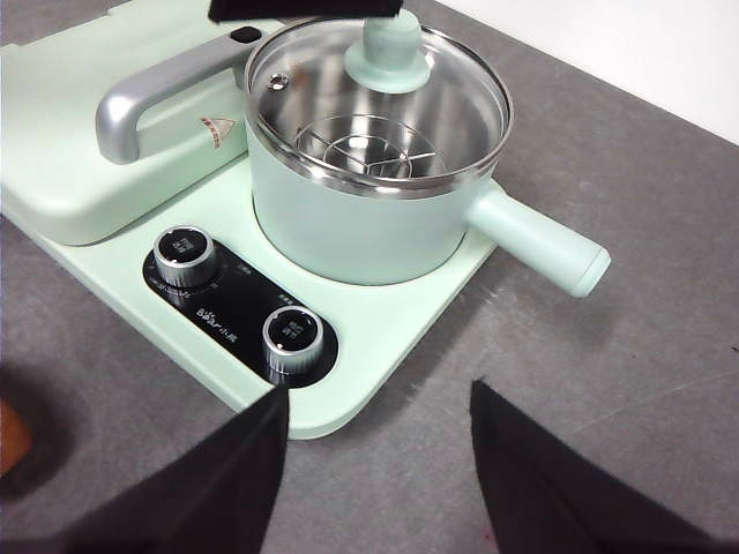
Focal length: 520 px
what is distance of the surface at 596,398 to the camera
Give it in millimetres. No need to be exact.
368
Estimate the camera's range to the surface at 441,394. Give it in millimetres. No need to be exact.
353
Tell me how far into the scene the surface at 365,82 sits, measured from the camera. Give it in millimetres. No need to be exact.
286
